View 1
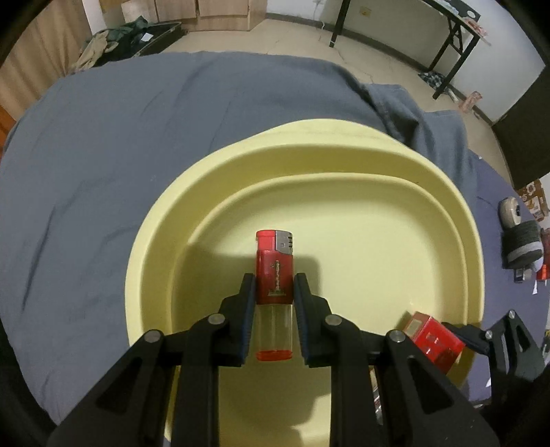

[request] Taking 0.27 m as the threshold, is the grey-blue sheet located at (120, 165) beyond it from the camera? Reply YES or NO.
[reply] NO
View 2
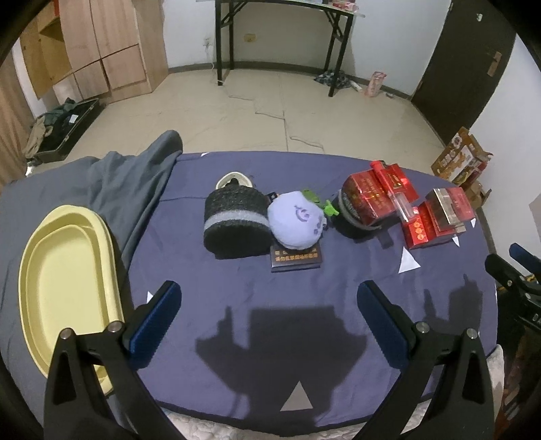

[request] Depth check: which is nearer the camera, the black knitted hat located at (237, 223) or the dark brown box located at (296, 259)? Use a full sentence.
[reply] Looking at the black knitted hat located at (237, 223) and the dark brown box located at (296, 259), what sits nearer the lens is the black knitted hat.
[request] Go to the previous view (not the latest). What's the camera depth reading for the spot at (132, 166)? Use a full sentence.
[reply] The estimated depth of the spot at (132, 166) from the camera is 0.156 m.
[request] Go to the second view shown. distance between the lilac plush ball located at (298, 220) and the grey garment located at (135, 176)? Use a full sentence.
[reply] The segment joining the lilac plush ball located at (298, 220) and the grey garment located at (135, 176) has a length of 0.237 m.
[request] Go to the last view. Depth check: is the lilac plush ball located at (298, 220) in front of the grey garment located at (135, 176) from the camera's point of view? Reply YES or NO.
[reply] YES
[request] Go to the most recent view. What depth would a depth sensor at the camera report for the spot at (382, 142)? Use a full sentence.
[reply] The picture puts the spot at (382, 142) at a depth of 1.111 m.
